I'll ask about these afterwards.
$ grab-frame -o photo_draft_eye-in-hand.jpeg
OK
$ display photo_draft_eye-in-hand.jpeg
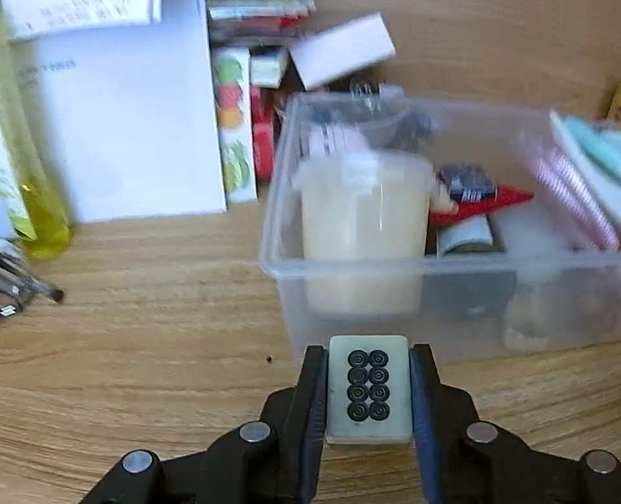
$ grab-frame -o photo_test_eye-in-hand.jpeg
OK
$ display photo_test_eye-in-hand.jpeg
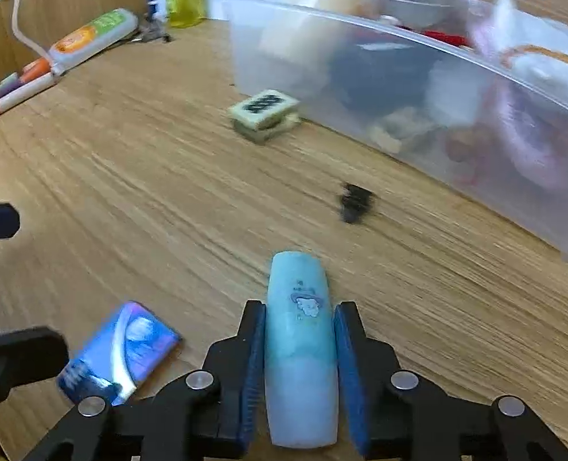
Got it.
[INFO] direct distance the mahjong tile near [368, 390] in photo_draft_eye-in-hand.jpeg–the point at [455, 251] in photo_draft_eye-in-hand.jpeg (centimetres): 9.3
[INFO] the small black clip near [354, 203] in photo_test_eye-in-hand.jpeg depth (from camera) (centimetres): 16.2
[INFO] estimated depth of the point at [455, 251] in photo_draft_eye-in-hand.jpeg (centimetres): 17.5
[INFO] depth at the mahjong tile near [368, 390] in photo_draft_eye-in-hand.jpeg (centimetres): 10.9
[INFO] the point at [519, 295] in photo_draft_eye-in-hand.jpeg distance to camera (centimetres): 14.2
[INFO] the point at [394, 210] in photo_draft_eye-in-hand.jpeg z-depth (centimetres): 15.9
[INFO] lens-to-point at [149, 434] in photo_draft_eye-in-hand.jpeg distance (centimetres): 15.7
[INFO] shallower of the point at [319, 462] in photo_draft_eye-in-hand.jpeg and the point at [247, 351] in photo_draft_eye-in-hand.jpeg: point at [319, 462] in photo_draft_eye-in-hand.jpeg
